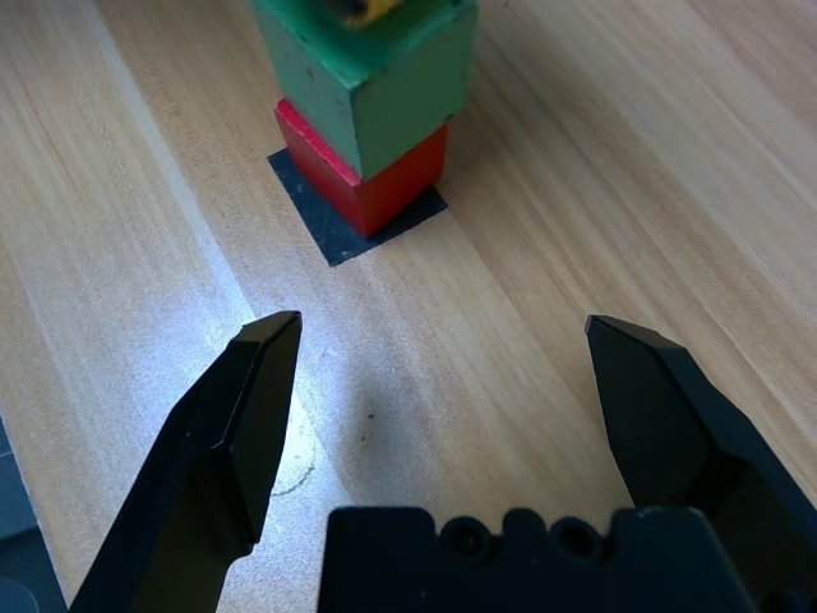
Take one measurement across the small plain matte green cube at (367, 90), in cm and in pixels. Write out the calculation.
Real size ~ 5.3 cm
Edges: (284, 90), (466, 90)
Apparent size = 466 - 284 = 182 px
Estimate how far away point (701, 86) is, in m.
0.20
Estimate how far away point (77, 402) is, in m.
0.17
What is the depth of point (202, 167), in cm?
19.7
